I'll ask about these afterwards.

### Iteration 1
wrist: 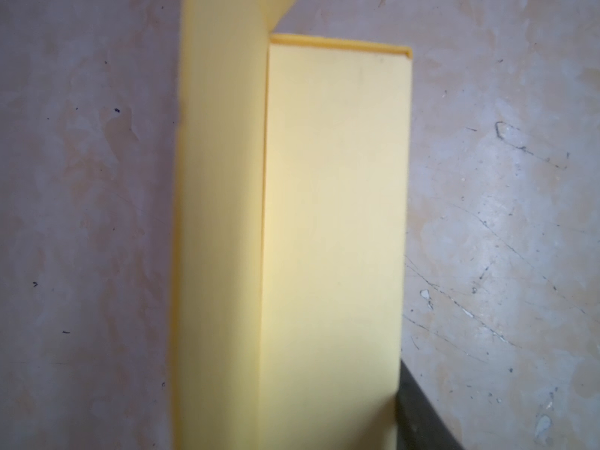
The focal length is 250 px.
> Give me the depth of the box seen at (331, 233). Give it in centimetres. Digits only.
6.6
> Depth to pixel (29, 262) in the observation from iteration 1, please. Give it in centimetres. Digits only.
24.5
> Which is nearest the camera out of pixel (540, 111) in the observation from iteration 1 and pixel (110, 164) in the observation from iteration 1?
pixel (540, 111) in the observation from iteration 1

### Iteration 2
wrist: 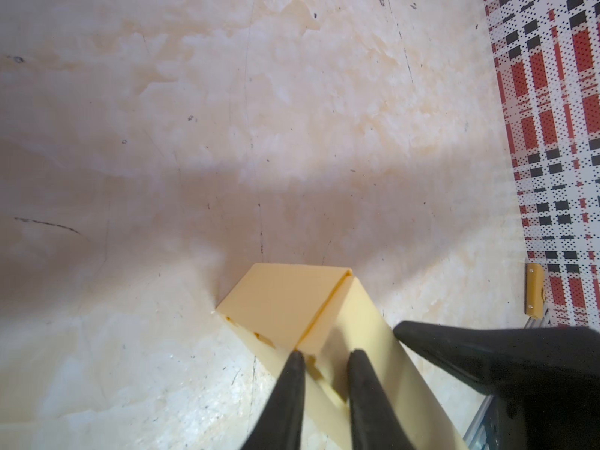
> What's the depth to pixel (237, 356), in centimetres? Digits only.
18.4
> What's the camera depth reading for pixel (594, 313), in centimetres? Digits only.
50.3
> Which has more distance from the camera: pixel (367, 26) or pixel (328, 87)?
pixel (367, 26)

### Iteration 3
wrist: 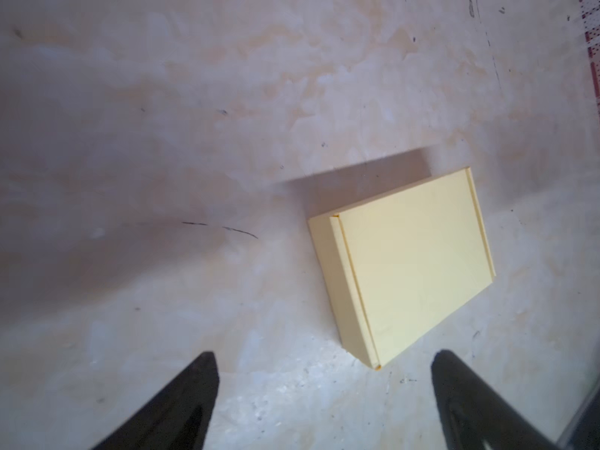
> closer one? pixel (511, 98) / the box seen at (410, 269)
box seen at (410, 269)
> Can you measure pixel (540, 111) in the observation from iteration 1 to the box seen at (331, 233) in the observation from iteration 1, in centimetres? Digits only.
21.3
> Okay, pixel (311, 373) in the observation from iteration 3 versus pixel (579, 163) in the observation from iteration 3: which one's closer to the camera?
pixel (311, 373) in the observation from iteration 3
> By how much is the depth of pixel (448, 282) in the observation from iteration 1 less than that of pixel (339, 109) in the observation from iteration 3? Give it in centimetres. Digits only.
3.6
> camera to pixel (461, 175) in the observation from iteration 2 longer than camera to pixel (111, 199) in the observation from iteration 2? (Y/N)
Y
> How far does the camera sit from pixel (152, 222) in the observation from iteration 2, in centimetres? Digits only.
16.4
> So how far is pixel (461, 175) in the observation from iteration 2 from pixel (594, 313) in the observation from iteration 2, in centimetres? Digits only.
49.9
